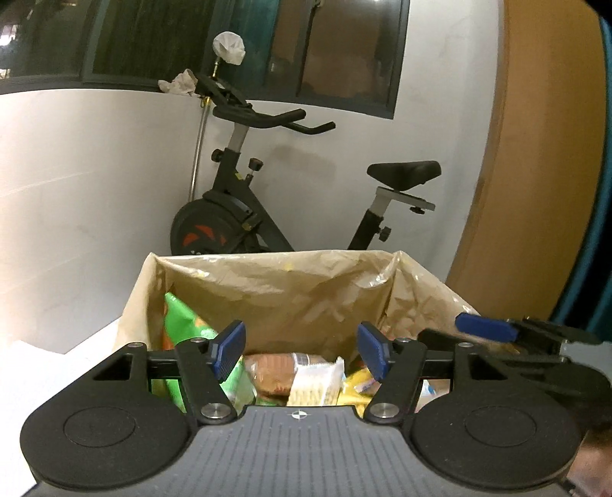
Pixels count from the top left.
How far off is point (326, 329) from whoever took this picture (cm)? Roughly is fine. about 33 cm
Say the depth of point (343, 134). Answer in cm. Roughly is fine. about 111 cm
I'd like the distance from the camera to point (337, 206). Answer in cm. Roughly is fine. about 122 cm
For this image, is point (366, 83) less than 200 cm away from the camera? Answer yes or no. yes
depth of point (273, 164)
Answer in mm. about 1259 mm
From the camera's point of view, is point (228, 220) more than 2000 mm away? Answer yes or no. no
